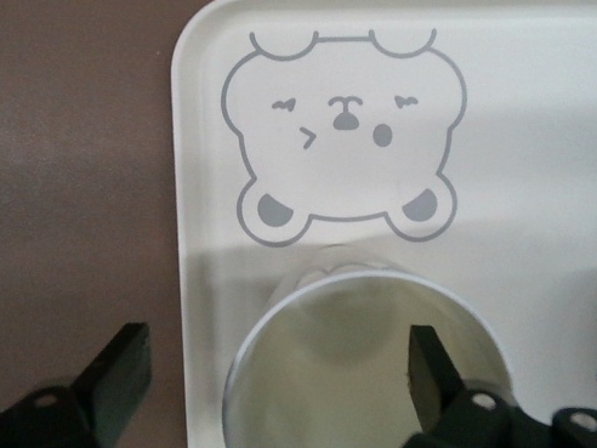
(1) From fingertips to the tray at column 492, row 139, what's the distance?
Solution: Approximately 0.124 metres.
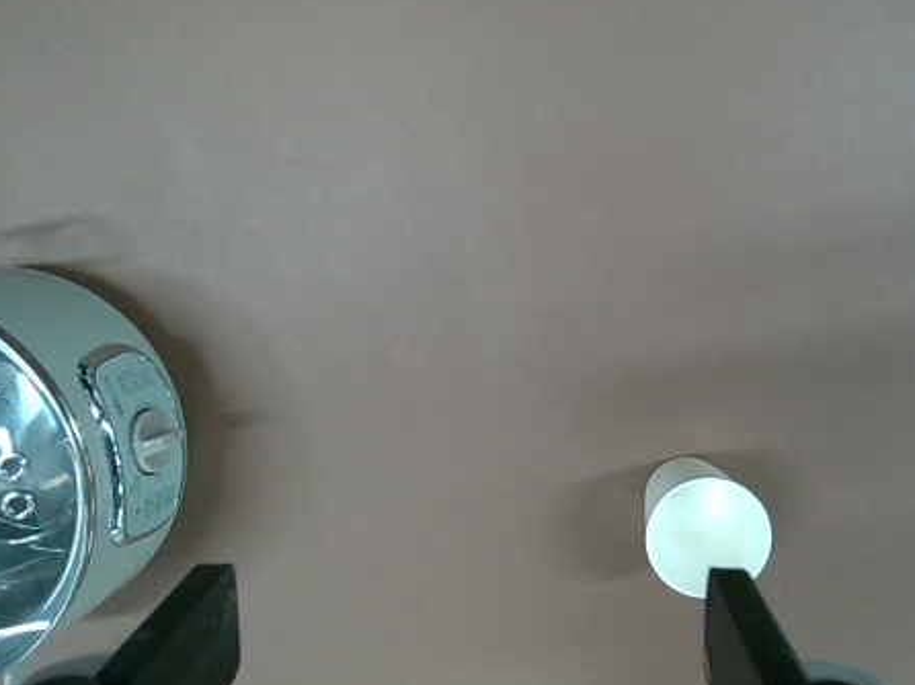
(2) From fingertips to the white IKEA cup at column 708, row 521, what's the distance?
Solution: Approximately 0.353 metres.
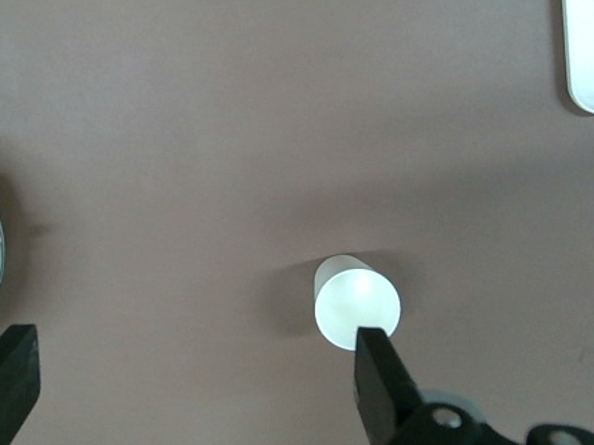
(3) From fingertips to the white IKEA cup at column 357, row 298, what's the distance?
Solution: Approximately 0.353 metres.
